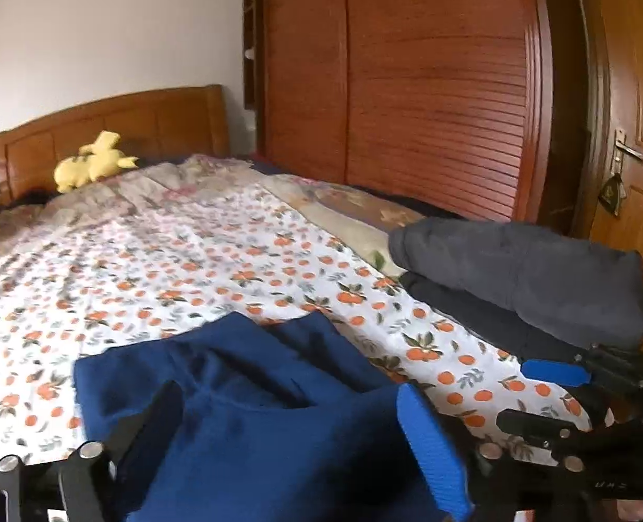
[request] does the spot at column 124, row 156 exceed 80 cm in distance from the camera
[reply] yes
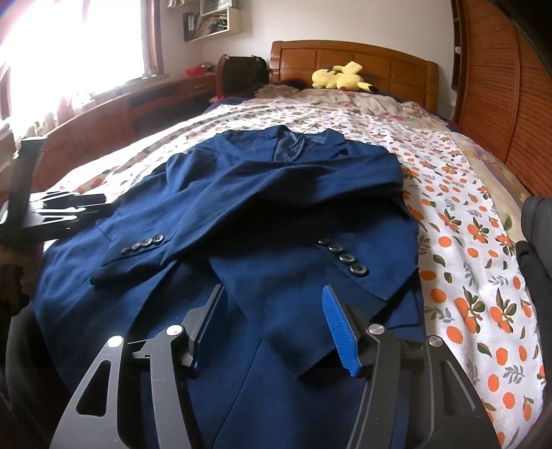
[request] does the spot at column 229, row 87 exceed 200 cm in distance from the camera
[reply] no
